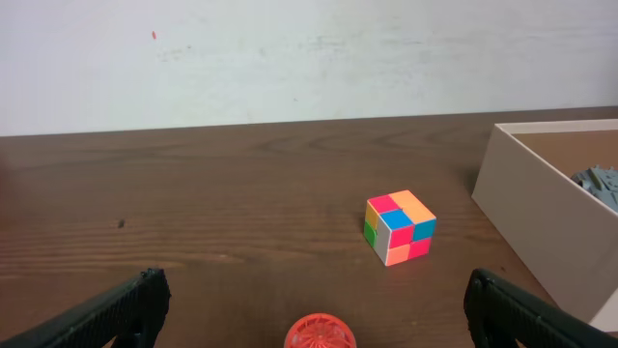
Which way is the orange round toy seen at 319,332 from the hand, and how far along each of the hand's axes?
Head 1cm to the right, 13cm down and 8cm forward.
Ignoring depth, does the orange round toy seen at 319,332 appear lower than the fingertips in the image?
Yes.
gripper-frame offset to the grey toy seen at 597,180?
Measured from the fingertips in the tool frame, the grey toy seen at 597,180 lies 28cm to the right, 7cm down and 20cm forward.
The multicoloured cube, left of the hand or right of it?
From what I can see, right.
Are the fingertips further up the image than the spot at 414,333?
Yes.
